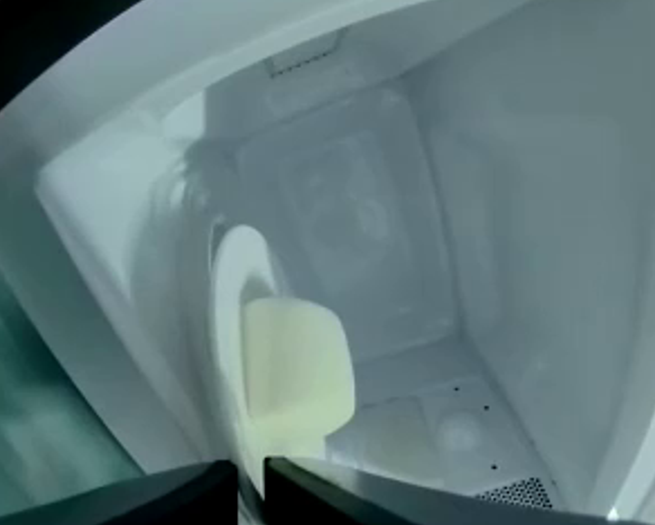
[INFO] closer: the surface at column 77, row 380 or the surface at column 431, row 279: surface at column 77, row 380
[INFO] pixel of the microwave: column 530, row 182
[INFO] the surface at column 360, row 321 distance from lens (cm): 38.9
